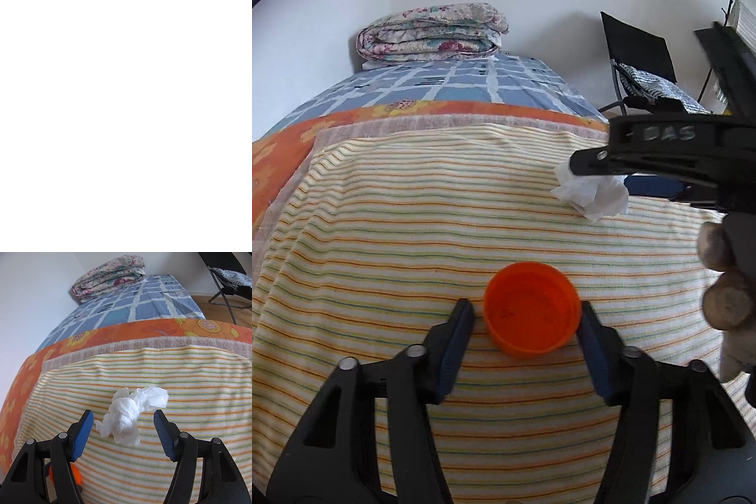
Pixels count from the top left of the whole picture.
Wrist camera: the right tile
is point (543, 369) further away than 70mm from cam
Yes.
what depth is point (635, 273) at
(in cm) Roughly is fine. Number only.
15
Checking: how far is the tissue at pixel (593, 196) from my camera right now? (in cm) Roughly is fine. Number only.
17
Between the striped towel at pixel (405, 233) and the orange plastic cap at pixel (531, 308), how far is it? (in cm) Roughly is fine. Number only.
9
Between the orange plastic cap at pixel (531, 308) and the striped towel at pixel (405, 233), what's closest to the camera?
orange plastic cap
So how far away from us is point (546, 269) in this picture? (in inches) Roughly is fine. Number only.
5
